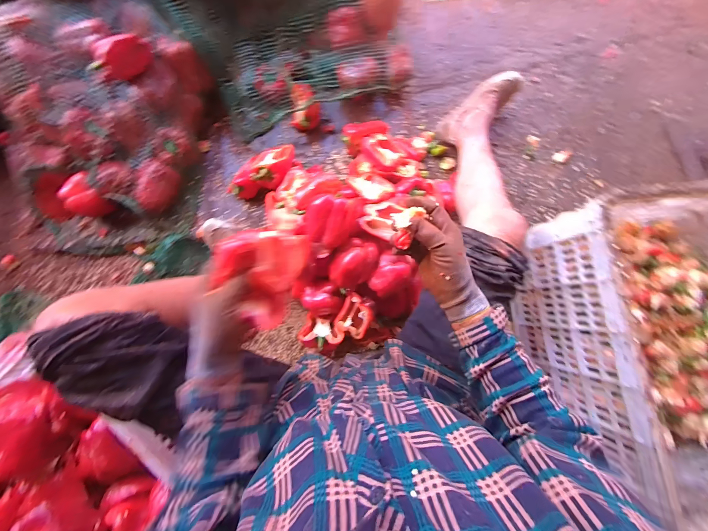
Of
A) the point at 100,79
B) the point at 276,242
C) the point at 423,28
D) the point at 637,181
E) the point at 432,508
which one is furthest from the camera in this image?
the point at 423,28

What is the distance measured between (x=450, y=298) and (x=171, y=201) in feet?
2.390

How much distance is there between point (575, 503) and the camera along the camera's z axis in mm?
239

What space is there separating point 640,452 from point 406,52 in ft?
3.090

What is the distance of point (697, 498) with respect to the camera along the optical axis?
507mm

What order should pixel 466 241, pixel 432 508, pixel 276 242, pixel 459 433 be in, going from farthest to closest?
pixel 466 241, pixel 276 242, pixel 459 433, pixel 432 508

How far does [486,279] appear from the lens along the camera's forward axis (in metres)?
0.501

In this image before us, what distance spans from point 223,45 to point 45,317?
0.700 meters

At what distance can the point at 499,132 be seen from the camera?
2.761ft

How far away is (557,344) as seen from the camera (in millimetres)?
615

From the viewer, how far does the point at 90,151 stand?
0.679 metres

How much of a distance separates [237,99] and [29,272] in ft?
2.310

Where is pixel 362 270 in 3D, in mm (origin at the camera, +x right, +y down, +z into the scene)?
(19, 10, 635)

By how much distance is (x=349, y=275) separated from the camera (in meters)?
0.631

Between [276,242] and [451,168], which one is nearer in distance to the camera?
[276,242]

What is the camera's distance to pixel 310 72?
0.740m

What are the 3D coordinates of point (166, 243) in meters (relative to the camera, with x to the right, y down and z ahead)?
(-0.454, -0.053, 0.731)

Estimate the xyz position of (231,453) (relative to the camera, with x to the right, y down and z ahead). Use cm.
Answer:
(-14.4, 22.1, 35.6)

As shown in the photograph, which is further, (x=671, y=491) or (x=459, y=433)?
(x=671, y=491)

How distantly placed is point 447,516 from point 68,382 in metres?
0.424

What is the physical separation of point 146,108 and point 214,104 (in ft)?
0.560

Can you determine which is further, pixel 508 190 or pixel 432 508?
pixel 508 190

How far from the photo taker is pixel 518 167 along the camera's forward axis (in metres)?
0.832
